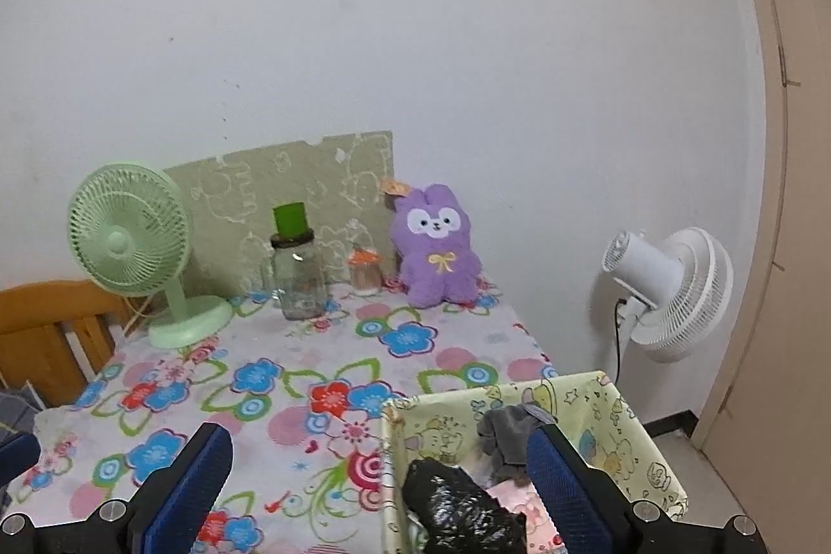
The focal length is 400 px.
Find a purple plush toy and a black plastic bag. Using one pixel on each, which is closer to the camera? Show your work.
Purple plush toy: pixel (439, 270), depth ≈ 62.1 cm
Black plastic bag: pixel (464, 521), depth ≈ 21.9 cm
Comparison: 21.9 < 62.1
Closer to the camera: black plastic bag
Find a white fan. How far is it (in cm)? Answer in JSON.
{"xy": [677, 284], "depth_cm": 59.2}
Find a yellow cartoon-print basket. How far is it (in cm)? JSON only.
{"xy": [436, 425], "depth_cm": 30.9}
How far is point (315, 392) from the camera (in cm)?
47.9
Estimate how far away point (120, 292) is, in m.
0.533
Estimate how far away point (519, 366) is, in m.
0.482
